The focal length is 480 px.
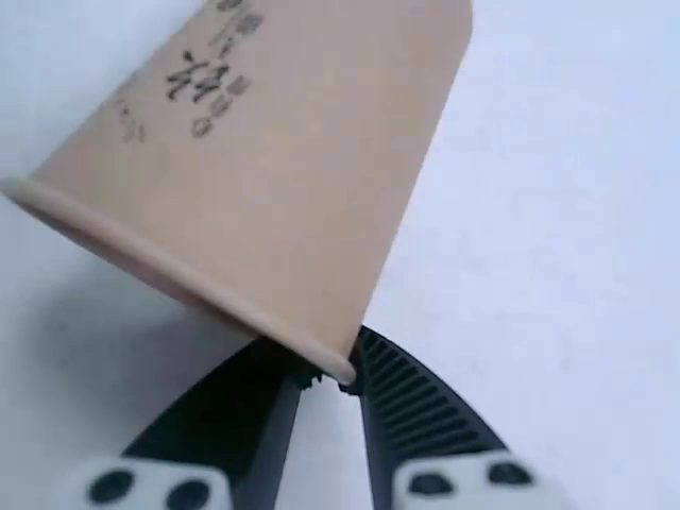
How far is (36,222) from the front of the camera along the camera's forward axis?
132 mm

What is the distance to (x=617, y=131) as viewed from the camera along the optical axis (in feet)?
0.530

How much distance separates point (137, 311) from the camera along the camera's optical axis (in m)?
0.134

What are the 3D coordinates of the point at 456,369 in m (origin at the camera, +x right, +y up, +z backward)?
(0.032, -0.034, -0.144)

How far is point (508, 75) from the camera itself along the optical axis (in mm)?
158

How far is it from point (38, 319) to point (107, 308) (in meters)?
0.017

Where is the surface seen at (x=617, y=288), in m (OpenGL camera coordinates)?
(0.086, -0.011, -0.155)

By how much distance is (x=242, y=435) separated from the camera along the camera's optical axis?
0.088m

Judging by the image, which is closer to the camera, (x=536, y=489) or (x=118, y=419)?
(x=536, y=489)

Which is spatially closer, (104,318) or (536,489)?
(536,489)

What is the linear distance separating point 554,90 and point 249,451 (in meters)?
0.145

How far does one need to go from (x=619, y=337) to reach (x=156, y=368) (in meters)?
0.140

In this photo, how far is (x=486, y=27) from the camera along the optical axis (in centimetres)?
15.9

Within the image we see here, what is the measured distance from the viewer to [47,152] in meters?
0.134

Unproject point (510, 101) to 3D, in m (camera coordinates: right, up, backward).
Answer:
(0.052, 0.050, -0.157)

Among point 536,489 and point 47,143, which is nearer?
point 536,489

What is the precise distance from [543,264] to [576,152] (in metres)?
0.039

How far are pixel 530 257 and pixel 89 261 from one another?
0.130m

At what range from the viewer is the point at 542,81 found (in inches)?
6.28

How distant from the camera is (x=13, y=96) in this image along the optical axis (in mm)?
134
